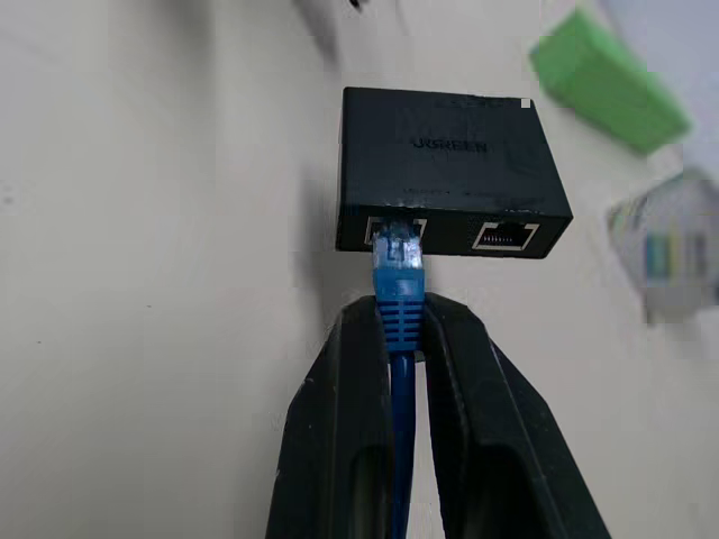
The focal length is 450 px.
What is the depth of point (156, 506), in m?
0.094
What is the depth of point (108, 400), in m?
0.098
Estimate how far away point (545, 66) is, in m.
0.346
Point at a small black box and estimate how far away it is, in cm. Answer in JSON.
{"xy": [457, 165], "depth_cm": 10.8}
